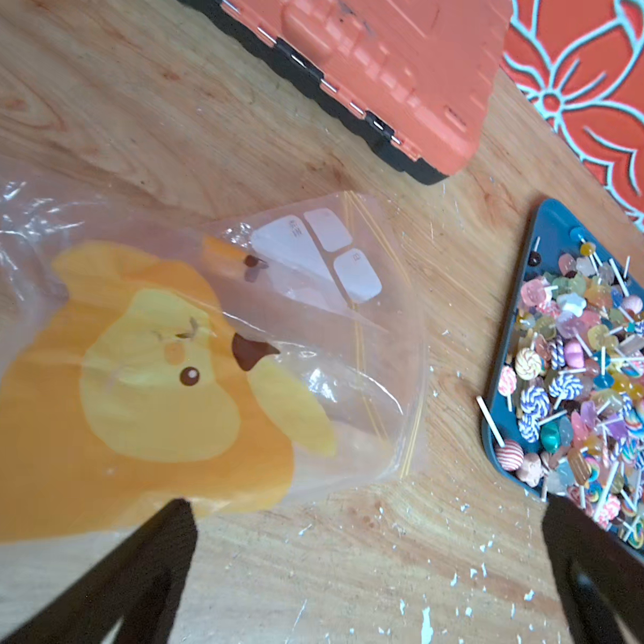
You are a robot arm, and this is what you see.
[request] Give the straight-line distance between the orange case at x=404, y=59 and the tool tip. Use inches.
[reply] 10.1
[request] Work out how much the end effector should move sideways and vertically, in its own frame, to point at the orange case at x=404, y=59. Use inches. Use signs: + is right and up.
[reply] 1.0, 4.7
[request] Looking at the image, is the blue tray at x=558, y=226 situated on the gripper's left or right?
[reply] right
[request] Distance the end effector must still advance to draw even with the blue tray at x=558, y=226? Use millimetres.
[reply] 330
